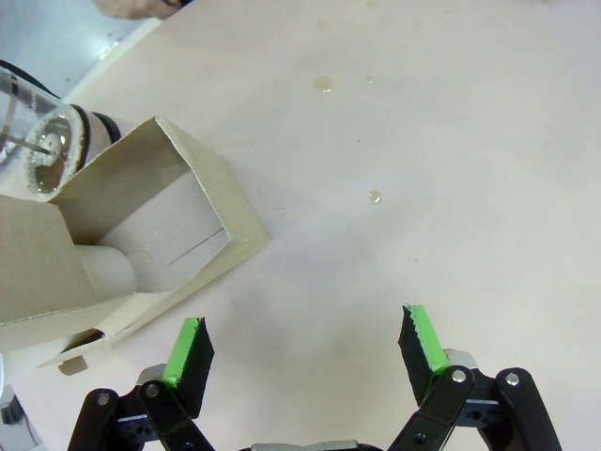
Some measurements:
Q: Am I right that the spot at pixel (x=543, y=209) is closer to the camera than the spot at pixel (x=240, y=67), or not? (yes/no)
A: Yes
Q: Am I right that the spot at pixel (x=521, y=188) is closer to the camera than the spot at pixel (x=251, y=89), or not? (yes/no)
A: Yes
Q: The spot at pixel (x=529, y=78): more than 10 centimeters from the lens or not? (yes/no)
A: Yes
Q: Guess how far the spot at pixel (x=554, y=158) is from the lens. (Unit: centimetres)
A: 21.8 centimeters
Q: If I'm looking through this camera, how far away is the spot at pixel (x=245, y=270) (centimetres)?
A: 24.5 centimeters
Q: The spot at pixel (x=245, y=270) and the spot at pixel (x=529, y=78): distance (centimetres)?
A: 28.5 centimeters
